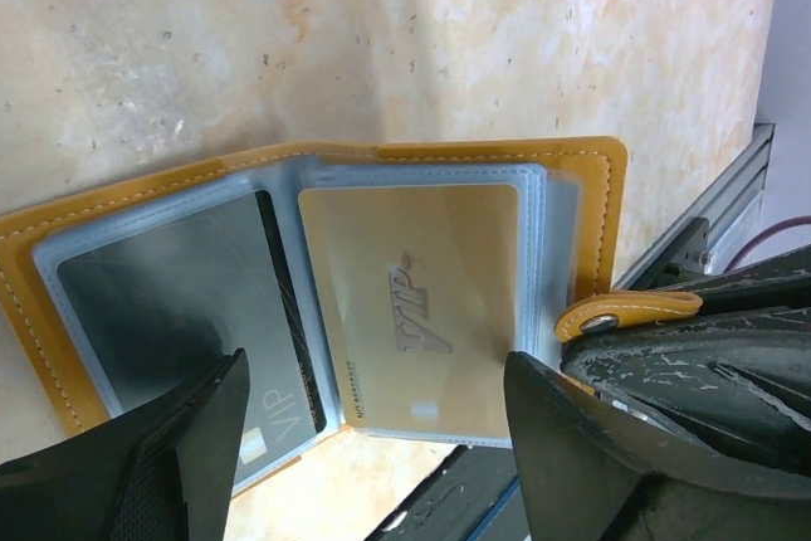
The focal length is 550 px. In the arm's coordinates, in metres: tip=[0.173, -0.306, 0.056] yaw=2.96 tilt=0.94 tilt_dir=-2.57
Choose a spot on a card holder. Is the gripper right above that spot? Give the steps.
Card holder: at (108, 263)
Where the gripper would land: (333, 349)
Error right in the picture ~ -0.055 m
Error up in the picture ~ 0.032 m
Picture right, in the arm's axes = (cos(yaw), sin(yaw)) = (cos(2.96), sin(2.96)) = (-0.984, 0.181)
Picture up, in the arm's axes = (-sin(yaw), cos(yaw)) = (-0.181, -0.984)
Move = error right * picture right + error up * picture up = -0.055 * (-0.984, 0.181) + 0.032 * (-0.181, -0.984) = (0.048, -0.041) m
Target = tip + move = (0.173, -0.306) + (0.048, -0.041) = (0.221, -0.347) m
Distance to move = sqrt(0.048**2 + (-0.041)**2) = 0.063 m
Lined up (within 0.02 m)? 0.063 >= 0.02, so no
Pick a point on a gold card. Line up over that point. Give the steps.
Gold card: at (411, 245)
Where the gripper would land: (333, 349)
Error right in the picture ~ 0.006 m
Error up in the picture ~ 0.033 m
Picture right, in the arm's axes = (cos(yaw), sin(yaw)) = (cos(2.96), sin(2.96)) = (-0.984, 0.181)
Picture up, in the arm's axes = (-sin(yaw), cos(yaw)) = (-0.181, -0.984)
Move = error right * picture right + error up * picture up = 0.006 * (-0.984, 0.181) + 0.033 * (-0.181, -0.984) = (-0.012, -0.031) m
Target = tip + move = (0.173, -0.306) + (-0.012, -0.031) = (0.161, -0.337) m
Distance to move = sqrt((-0.012)**2 + (-0.031)**2) = 0.033 m
Already lined up (within 0.02 m)? 0.033 >= 0.02, so no
